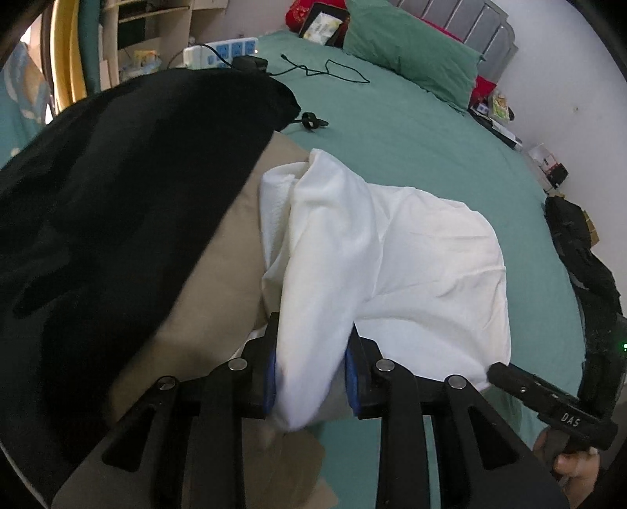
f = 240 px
(1) Now determine: point (229, 307) or point (372, 209), which is farther from the camera?
(A) point (372, 209)
(B) point (229, 307)
Solution: A
(2) Please determine whether point (170, 273) is closer to the camera than point (322, 267).
(A) No
(B) Yes
Solution: B
(3) which of point (499, 169) and point (350, 356) does the camera see from farther away
(A) point (350, 356)
(B) point (499, 169)
Solution: B
(4) Please tell me the depth of point (439, 275) as seen from the camera.
(A) 14.5 centimetres
(B) 24.3 centimetres
(C) 68.6 centimetres
(D) 40.9 centimetres
Solution: A
(5) distance point (372, 209) and point (170, 273)
(A) 10.9 centimetres
(B) 6.2 centimetres
Solution: A
(6) How long would a straight line from point (322, 267) to point (439, 275) be?
(A) 20.0 centimetres
(B) 1.9 centimetres
(C) 9.2 centimetres
(D) 4.2 centimetres
Solution: C
